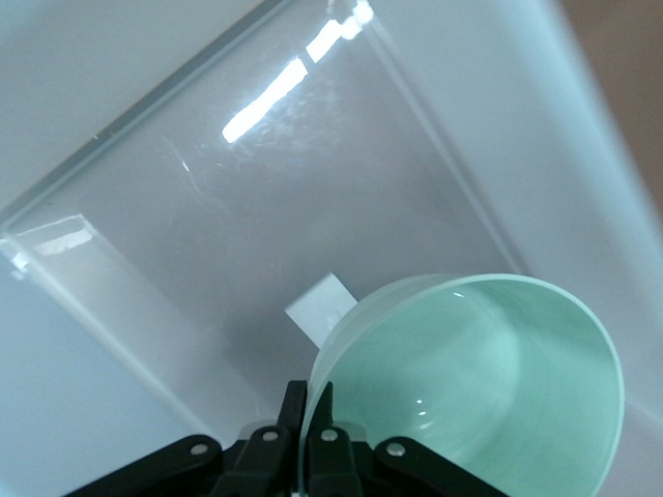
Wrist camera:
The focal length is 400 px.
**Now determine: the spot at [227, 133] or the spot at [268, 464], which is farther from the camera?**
spot at [227, 133]

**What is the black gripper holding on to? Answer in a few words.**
The rim of the green cup

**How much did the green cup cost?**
The photo can't show what the cup cost, so I can't tell.

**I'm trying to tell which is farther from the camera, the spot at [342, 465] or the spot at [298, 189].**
spot at [298, 189]

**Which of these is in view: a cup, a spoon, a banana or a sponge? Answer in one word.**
Cup

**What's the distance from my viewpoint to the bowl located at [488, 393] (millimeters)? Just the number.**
190

